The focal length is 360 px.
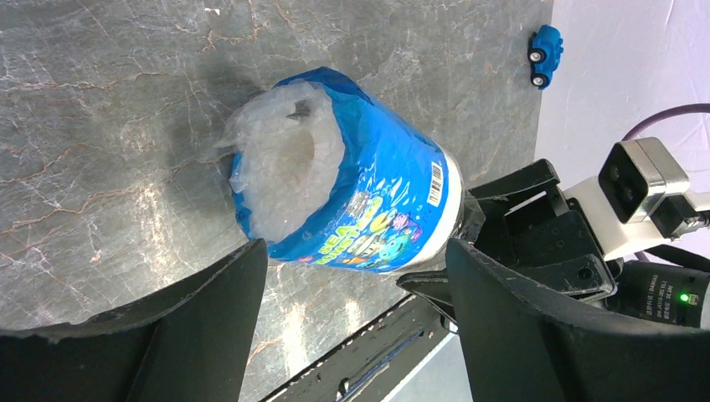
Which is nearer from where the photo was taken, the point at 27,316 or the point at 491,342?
the point at 491,342

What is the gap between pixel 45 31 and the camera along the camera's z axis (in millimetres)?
158

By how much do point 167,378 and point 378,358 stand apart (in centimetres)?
37.9

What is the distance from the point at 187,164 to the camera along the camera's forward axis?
0.705 ft

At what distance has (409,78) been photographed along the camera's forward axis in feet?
1.178

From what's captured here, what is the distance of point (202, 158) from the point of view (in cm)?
22.0

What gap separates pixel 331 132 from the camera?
17.9 cm

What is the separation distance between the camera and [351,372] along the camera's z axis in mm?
382

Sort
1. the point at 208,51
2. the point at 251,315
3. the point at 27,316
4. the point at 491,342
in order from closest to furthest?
the point at 491,342, the point at 251,315, the point at 27,316, the point at 208,51

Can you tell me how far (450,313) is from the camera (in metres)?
0.260

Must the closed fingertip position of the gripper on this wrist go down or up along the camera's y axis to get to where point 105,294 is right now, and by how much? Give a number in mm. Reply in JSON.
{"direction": "down", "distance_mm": 31}

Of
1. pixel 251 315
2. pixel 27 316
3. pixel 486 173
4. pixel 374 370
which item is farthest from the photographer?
pixel 486 173

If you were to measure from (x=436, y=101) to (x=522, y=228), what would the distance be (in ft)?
0.639

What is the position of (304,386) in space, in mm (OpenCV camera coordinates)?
(-52, 169, 331)

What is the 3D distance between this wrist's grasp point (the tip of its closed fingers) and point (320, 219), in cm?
3.3

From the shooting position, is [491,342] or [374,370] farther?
[374,370]

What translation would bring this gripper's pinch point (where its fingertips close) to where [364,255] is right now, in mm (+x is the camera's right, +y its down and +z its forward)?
(4, 11, 52)

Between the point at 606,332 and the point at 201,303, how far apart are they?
0.082 m

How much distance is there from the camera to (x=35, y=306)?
0.173 meters

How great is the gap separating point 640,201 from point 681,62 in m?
0.541

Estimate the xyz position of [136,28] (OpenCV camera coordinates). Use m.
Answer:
(-0.114, -0.088, 0.181)

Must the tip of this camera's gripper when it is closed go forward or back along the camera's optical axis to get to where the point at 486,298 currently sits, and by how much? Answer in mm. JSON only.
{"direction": "back", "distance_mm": 48}

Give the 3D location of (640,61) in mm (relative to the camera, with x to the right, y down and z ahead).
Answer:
(470, -237, 602)

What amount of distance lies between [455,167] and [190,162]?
166mm

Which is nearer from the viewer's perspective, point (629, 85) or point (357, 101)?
point (357, 101)

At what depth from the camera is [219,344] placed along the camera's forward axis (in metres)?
0.097

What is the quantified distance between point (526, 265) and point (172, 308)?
9.36 inches
